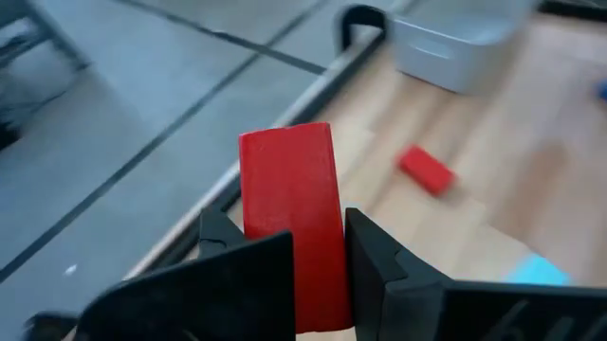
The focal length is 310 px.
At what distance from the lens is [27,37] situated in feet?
7.391

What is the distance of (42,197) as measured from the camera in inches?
65.77

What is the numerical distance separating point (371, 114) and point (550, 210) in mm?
221

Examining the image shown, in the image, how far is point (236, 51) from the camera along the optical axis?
2123 millimetres

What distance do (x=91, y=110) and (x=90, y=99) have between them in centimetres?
13.0

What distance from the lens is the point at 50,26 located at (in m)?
2.233

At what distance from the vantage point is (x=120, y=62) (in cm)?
235.2

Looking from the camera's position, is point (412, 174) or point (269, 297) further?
point (412, 174)

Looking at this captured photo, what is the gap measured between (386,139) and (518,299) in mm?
355

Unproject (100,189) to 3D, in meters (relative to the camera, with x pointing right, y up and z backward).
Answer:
(-1.088, -0.087, -1.613)

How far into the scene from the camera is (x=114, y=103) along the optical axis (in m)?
2.046

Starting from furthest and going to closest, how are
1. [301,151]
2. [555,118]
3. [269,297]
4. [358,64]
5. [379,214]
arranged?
1. [358,64]
2. [555,118]
3. [379,214]
4. [301,151]
5. [269,297]

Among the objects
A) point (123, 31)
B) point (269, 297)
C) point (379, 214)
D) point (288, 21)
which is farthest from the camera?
point (123, 31)

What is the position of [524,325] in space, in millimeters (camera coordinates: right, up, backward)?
(29, -20, -40)

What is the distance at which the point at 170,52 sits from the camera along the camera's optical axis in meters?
2.290

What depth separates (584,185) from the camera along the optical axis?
302 mm

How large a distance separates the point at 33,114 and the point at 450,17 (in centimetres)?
273.8

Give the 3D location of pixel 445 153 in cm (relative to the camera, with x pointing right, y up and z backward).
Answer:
(16.1, 2.3, -35.3)

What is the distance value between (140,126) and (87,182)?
0.429 meters

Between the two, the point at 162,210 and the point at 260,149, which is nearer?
the point at 260,149

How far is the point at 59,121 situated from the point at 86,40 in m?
1.021

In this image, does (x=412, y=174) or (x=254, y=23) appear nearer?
(x=412, y=174)

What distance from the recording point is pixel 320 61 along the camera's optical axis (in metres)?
1.876
